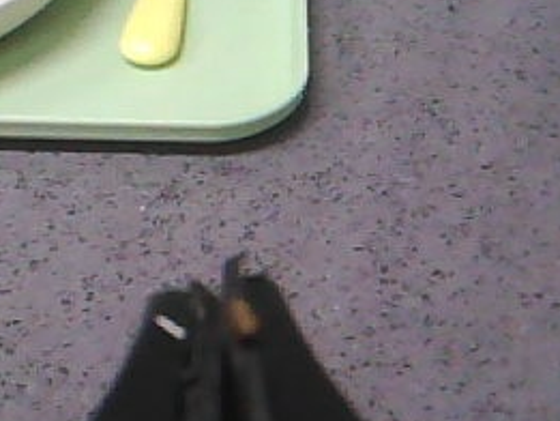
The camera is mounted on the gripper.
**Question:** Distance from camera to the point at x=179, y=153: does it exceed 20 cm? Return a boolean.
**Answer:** True

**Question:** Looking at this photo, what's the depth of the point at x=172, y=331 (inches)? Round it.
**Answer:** That's 4 in.

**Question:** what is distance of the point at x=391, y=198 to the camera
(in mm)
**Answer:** Around 338 mm.

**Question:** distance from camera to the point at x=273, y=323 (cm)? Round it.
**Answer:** It's 10 cm away.

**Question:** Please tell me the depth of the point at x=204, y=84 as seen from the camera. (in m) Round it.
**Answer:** About 0.38 m.

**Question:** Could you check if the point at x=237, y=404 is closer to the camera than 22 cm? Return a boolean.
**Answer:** True

